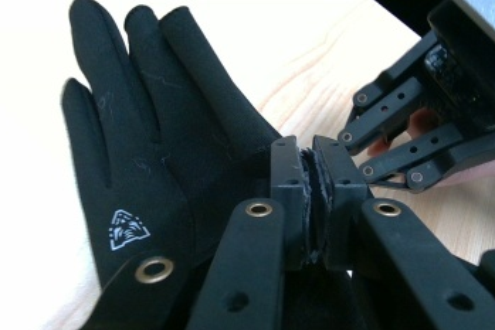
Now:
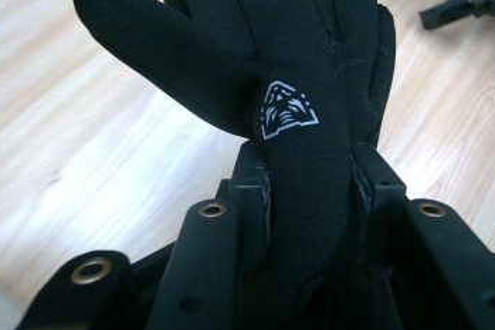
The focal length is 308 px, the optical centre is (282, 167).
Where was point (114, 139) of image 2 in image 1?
out of view
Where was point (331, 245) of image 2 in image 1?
moved
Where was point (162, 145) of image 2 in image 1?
out of view
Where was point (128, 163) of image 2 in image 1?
out of view
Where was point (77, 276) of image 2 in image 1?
on the gripper
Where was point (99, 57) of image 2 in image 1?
out of view
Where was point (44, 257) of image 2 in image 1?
out of view
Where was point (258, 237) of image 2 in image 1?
moved
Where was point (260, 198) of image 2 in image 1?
moved
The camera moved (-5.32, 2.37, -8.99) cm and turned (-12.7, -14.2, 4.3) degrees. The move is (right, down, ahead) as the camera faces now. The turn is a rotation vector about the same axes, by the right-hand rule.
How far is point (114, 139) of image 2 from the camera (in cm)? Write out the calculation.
Match in image 1: out of view, so can't triangulate
Depth by eye ~ 23.0 cm
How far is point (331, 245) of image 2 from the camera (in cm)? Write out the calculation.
Match in image 1: it moved, so can't triangulate
Depth by eye ~ 8.3 cm
